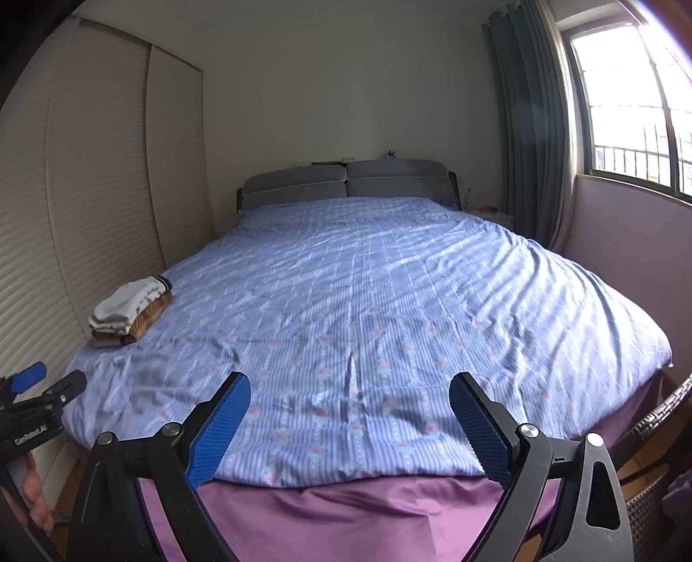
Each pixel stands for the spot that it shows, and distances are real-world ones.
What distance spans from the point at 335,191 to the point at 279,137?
2.737 feet

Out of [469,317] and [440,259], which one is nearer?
[469,317]

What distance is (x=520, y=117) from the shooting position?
1515mm

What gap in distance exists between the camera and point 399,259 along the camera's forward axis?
0.82m

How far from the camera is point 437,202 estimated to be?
1995 mm

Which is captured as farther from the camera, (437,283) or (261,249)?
(261,249)

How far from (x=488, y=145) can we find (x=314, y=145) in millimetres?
1706

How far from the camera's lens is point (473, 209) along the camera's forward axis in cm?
235.4

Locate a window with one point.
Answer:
[640,108]

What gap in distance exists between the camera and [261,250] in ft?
3.46

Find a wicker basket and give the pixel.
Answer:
(649, 497)

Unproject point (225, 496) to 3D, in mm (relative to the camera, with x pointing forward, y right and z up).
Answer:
(216, -143, -227)

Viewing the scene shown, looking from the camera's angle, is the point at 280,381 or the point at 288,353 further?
the point at 288,353

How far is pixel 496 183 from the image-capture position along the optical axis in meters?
2.23

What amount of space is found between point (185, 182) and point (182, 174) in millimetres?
84

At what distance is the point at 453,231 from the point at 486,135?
5.660 feet

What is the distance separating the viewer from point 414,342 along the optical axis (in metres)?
0.48

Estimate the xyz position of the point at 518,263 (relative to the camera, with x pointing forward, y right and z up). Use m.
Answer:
(0.747, 0.553, 0.113)

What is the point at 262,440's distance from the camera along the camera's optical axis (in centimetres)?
30.7
